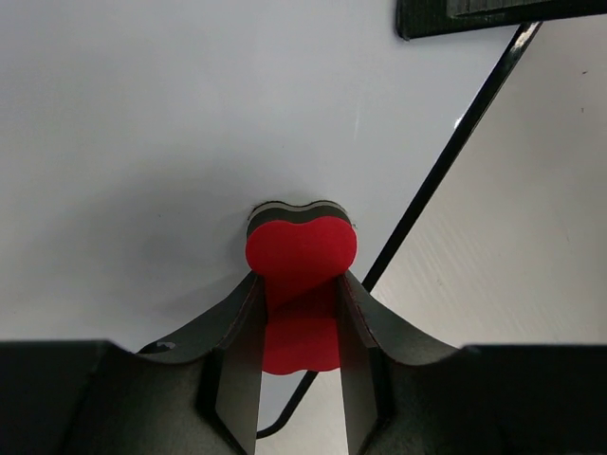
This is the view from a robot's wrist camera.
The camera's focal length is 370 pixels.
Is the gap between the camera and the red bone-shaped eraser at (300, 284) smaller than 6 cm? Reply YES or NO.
NO
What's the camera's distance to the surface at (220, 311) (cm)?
Around 9.7 cm
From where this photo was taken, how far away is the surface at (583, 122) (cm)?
Around 26.3 cm
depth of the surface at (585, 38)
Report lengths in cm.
Around 26.1 cm
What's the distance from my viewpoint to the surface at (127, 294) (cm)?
Around 16.2 cm
